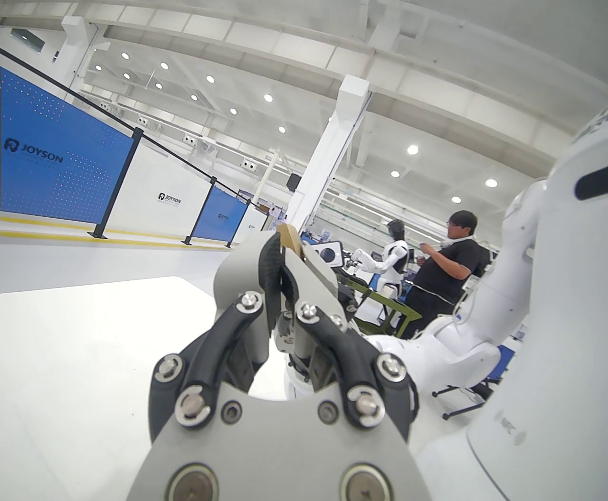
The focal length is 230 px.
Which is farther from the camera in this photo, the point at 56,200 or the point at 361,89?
the point at 361,89

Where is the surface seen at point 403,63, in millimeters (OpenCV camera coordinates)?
(1614, -2642, 2997)

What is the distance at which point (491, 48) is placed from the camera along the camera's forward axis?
233.3 centimetres

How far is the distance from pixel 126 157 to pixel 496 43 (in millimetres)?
4213

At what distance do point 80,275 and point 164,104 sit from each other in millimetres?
6608

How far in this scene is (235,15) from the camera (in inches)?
139.05

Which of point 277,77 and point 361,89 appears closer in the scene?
point 361,89

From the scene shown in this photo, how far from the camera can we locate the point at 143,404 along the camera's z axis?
315mm

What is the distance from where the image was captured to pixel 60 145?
1.623 meters

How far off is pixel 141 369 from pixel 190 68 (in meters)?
6.745

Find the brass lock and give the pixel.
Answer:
[289,236]

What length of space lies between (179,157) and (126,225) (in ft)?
3.416

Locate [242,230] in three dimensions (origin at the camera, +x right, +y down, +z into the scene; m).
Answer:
(-1.011, -0.509, 5.072)

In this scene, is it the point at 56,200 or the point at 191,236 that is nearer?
the point at 56,200

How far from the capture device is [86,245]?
75.42 inches

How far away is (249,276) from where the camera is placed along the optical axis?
0.343ft

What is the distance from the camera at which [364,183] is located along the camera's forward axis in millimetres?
5962

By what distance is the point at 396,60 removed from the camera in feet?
9.888
